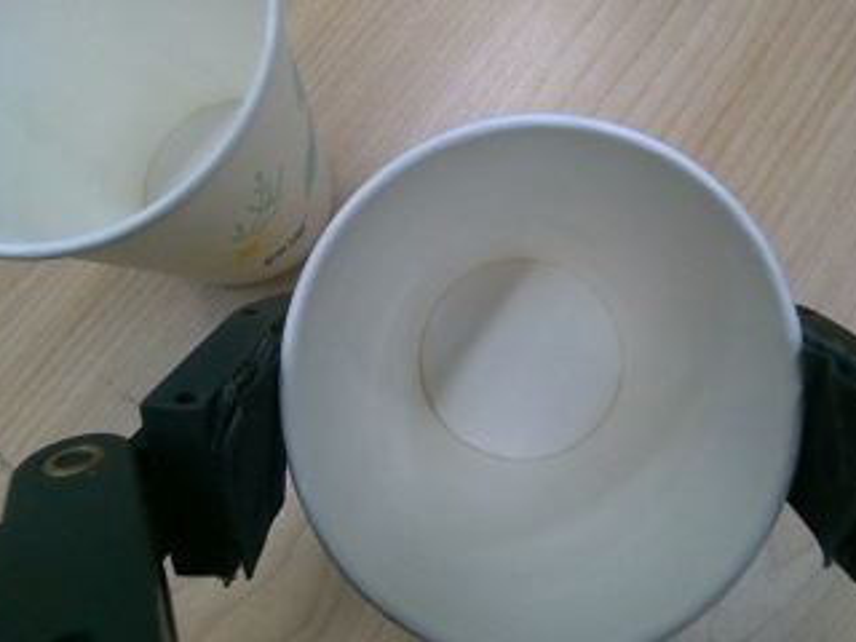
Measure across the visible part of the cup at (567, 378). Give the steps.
Real size ≈ 7.3 cm
Endpoints: (282, 378), (798, 378)
Size in the image = 798 - 282 = 516 px
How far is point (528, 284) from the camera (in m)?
0.142
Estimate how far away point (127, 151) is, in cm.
15.8
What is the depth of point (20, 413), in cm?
16.1
